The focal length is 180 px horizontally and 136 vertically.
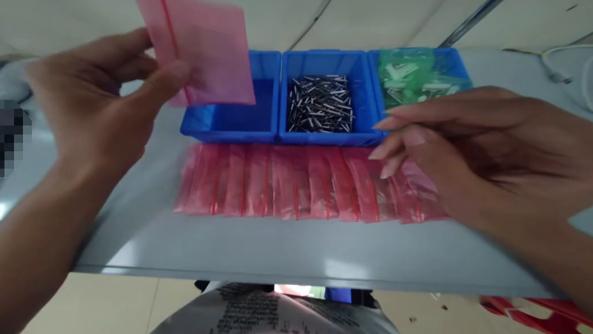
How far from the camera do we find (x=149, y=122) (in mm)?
114

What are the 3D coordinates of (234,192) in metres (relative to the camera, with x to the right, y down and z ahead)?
(-0.065, 0.034, 0.183)

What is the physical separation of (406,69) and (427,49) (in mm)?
42

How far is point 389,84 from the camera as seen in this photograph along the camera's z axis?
0.196 meters

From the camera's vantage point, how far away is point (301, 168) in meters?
0.198

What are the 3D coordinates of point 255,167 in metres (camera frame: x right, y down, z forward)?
(-0.045, 0.000, 0.190)

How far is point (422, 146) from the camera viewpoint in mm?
112

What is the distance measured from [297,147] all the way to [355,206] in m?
0.101

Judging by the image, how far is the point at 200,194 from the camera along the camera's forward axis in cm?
18.0

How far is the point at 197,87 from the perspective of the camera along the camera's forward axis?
134 mm

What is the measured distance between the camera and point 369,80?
7.47 inches

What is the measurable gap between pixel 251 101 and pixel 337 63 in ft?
0.452

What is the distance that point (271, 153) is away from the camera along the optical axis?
200 mm

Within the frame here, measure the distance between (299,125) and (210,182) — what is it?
5.21 inches

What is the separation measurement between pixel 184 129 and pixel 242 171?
3.29 inches

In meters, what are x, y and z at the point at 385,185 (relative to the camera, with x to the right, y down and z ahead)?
(0.090, 0.024, 0.199)

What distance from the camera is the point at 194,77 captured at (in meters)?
0.130
